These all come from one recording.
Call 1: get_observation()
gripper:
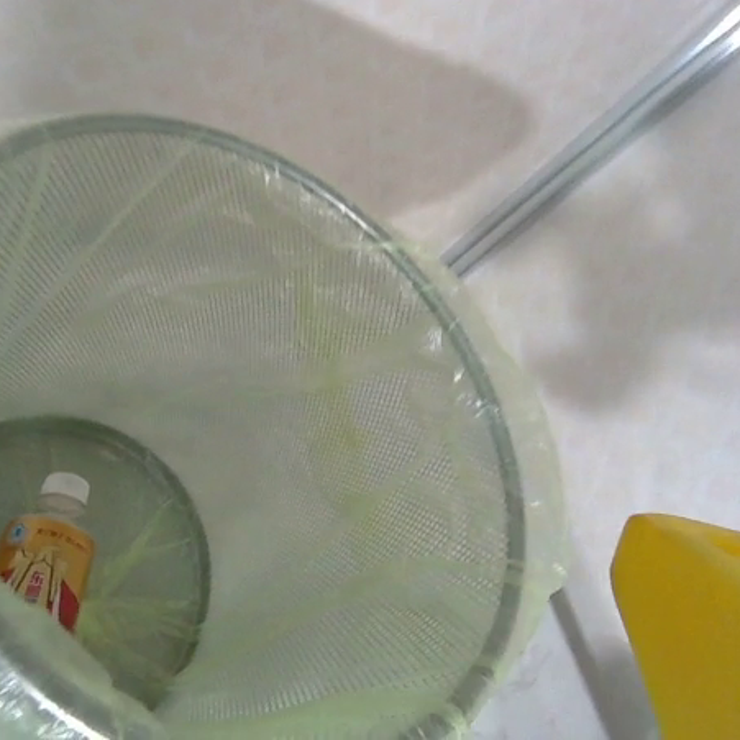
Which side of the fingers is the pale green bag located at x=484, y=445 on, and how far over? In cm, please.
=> Just about 9 cm right.
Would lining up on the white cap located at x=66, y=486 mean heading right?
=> no
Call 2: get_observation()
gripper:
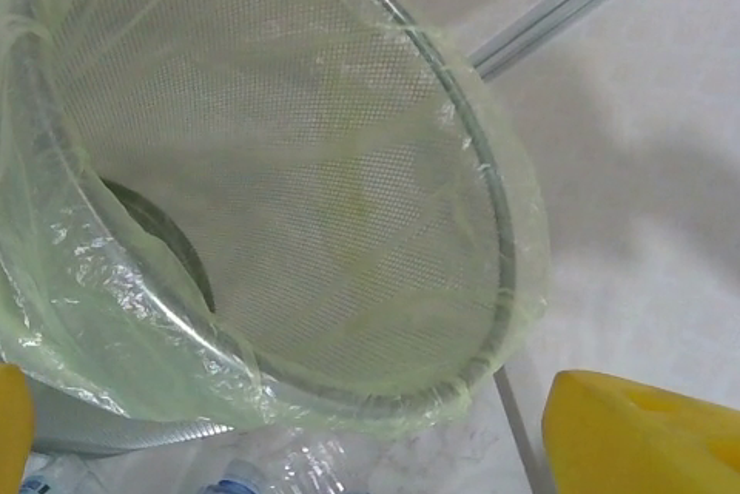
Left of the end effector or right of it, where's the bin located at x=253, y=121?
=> Left, that's it.
